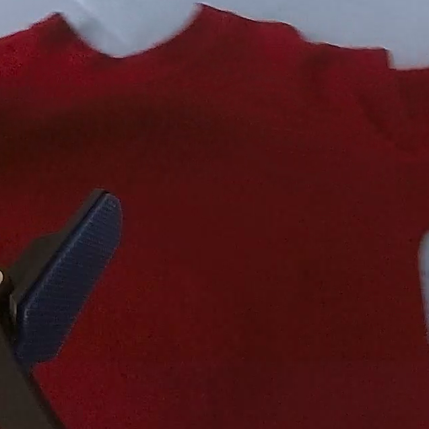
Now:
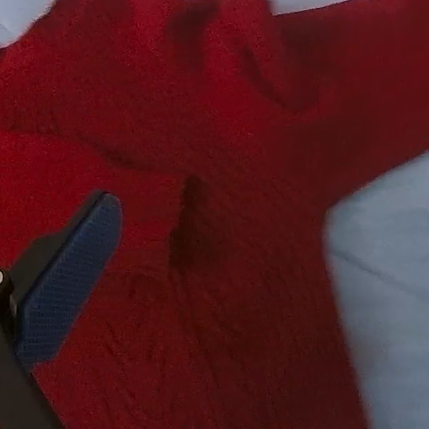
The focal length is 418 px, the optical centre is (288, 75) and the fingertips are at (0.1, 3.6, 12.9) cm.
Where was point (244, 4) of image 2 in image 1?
[367, 58]
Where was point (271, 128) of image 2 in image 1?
[386, 167]
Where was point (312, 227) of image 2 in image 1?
[410, 251]
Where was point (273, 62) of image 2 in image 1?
[388, 109]
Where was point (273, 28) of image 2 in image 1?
[390, 82]
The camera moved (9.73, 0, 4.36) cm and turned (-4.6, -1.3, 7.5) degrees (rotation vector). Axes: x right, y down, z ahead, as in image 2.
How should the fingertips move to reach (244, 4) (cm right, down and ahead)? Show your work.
Same point in image 1: (367, 58)
Lens distortion: small
With the camera's turn undone = (367, 58) rotated by (4.6, 1.3, -7.5) degrees = (372, 13)
Disparity in x = 372 - 244 = 128 px
Pixels from centre = 372 - 288 = 84 px
Depth = (focal length × move right - pixels from centre × move ahead) / disparity = (418 × 9.73 - 84 × 4.36) / 128 = (4067.14 - 366.24) / 128 = 3700.9 / 128 = 28.9 cm
Right of the camera = (x - centre x) × depth / focal length = (244 - 288) × 28.9 / 418 = -3.0 cm
Down from the camera = (y - centre y) × depth / focal length = (4 - 75) × 28.9 / 418 = -4.9 cm
From the fingertips = (right, down, depth) - fingertips = (-3.0, -4.9, 28.9) - (0.1, 3.6, 12.9) = (-3.1, -8.5, 16.0) cm
Between the fingers? no
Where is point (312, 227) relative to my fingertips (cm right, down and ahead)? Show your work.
Same point in image 1: (410, 251)
Lens distortion: too large to triangulate
Depth by eye ≈ 23.6 cm
Right of the camera ≈ 1.4 cm
Down from the camera ≈ 9.0 cm
From the fingertips = (right, down, depth) - fingertips = (1.4, 9.0, 23.6) - (0.1, 3.6, 12.9) = (1.3, 5.4, 10.7) cm
Between the fingers? no
